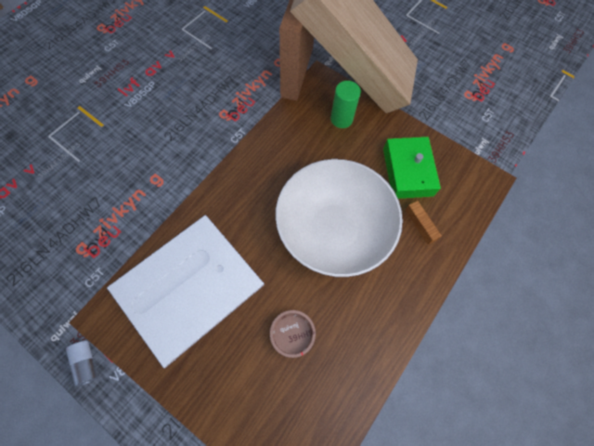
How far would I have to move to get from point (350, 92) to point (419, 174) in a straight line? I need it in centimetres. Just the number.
17
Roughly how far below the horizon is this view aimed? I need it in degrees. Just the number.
69
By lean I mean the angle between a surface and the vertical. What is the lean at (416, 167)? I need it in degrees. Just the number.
89
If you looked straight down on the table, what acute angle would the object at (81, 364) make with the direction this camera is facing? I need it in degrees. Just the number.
29
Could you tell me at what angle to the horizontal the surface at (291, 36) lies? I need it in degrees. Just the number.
90
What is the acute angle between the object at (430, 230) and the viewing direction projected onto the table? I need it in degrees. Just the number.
31
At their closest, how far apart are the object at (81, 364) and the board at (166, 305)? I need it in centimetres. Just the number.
6
